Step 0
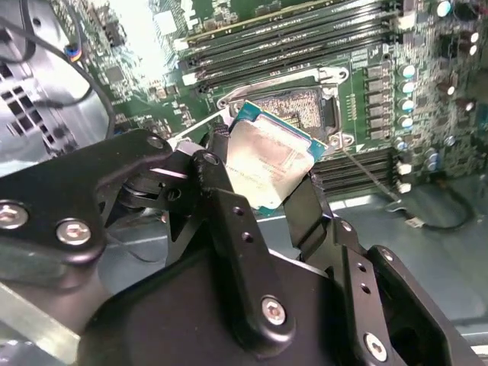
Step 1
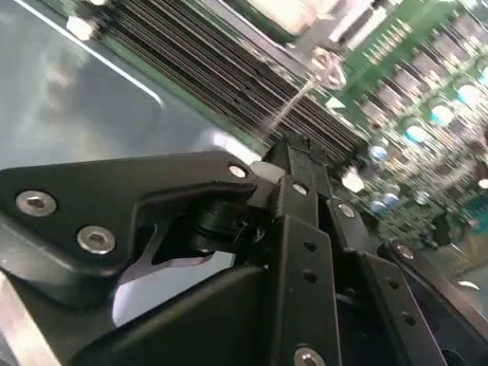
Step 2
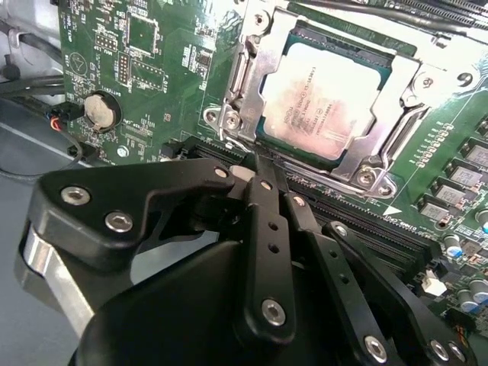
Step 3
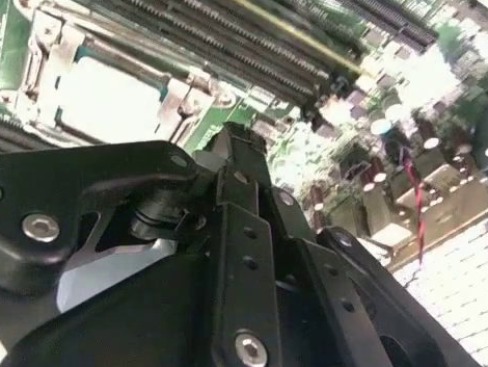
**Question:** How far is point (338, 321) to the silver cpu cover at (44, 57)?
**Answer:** Approximately 16.2 centimetres.

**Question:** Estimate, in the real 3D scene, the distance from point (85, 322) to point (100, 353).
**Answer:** My estimate is 0.6 centimetres.

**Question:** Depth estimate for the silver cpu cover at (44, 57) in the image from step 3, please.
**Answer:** Maybe 17.2 centimetres.

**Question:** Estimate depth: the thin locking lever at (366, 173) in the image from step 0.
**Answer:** It's about 27.1 centimetres away.

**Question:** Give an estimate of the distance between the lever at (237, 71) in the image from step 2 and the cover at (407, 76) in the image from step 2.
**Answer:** Best guess: 6.9 centimetres.

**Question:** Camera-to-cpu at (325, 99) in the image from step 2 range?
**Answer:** The camera is 12.7 centimetres from the cpu at (325, 99) in the image from step 2.

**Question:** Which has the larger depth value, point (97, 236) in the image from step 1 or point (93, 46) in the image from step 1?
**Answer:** Point (93, 46) in the image from step 1 is more distant.

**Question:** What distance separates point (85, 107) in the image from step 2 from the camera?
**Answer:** Close to 17.5 centimetres.

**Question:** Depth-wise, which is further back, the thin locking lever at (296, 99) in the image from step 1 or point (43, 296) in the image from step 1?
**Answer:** It would be the thin locking lever at (296, 99) in the image from step 1.

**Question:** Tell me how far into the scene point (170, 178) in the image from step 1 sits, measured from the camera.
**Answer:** Looks like 9.5 centimetres.

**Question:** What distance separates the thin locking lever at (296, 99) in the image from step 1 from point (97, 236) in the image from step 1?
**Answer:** Around 15.1 centimetres.

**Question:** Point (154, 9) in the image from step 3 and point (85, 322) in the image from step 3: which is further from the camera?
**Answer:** Point (154, 9) in the image from step 3 sits farther back.

